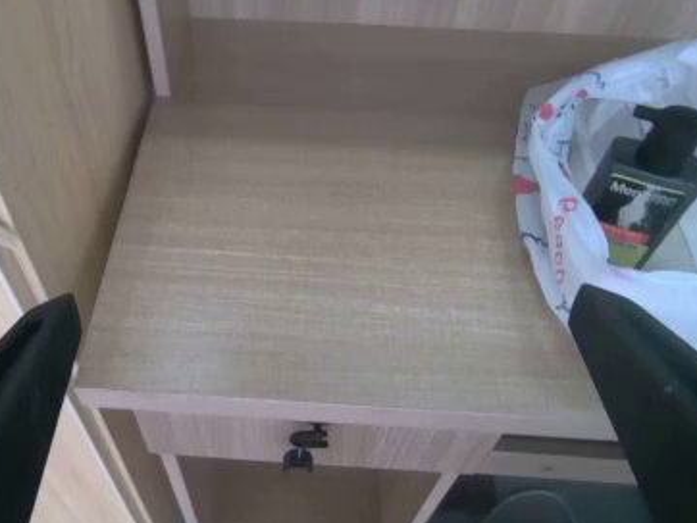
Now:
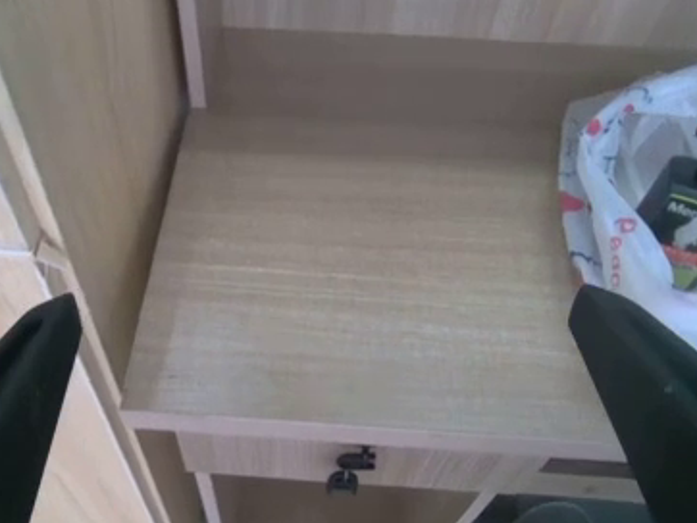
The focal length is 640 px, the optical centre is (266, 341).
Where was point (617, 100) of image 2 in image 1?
[569, 85]
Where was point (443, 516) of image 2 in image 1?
[413, 499]
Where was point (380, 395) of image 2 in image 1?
[329, 372]
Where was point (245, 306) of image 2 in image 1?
[201, 288]
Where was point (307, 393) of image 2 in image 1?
[257, 370]
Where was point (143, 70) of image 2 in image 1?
[100, 56]
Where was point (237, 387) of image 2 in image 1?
[190, 365]
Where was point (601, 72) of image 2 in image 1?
[563, 59]
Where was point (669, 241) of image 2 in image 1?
[612, 220]
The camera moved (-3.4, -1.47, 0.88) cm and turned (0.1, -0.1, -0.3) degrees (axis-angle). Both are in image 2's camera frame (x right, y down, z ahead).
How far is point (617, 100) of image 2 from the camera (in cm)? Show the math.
Match in image 1: (569, 85)
Lens distortion: small
Without the rotation = (569, 85) rotated by (-0.1, 0.1, 0.3) degrees = (571, 88)
Disparity in x = 571 - 617 = -46 px
Pixels from centre = 571 - 266 = 305 px
Depth = (focal length * move right - pixels from centre * move ahead) / disparity = (640 * (-3.4) - 305 * 0.88) / (-46) = (-2176 - 268.4) / (-46) = -2444.4 / (-46) = 53.1 cm
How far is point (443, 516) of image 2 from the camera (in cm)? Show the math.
Match in image 1: (413, 499)
Lens distortion: small
Without the rotation = (413, 499) rotated by (-0.1, 0.1, 0.3) degrees = (413, 501)
Disparity in x = 413 - 443 = -30 px
Pixels from centre = 413 - 266 = 147 px
Depth = (focal length * move right - pixels from centre * move ahead) / disparity = (640 * (-3.4) - 147 * 0.88) / (-30) = (-2176 - 129.36) / (-30) = -2305.36 / (-30) = 76.8 cm
